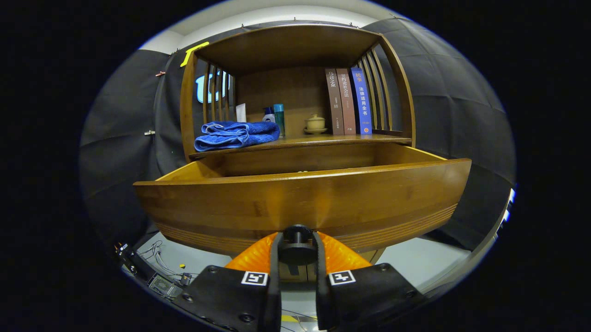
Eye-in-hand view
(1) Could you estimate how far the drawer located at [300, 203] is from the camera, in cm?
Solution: 13.5 centimeters
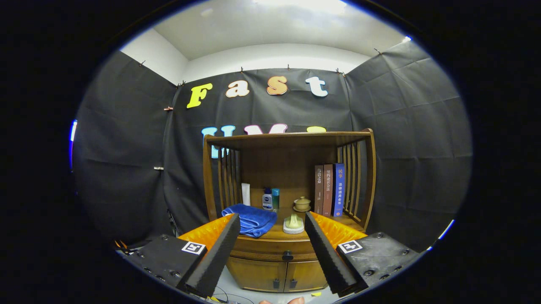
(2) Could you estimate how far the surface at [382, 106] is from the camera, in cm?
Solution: 77.1 centimeters
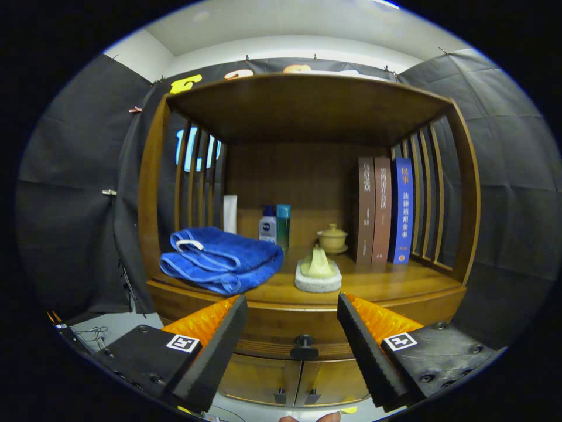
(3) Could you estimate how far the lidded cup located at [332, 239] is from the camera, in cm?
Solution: 46.7 centimeters
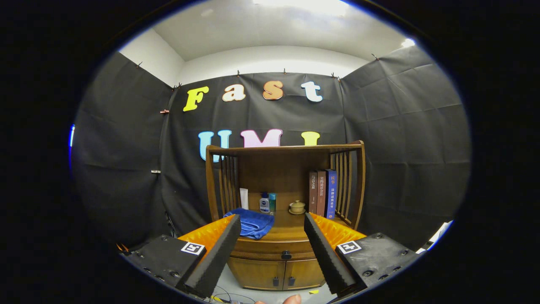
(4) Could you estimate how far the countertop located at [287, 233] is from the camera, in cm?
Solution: 47.6 centimeters
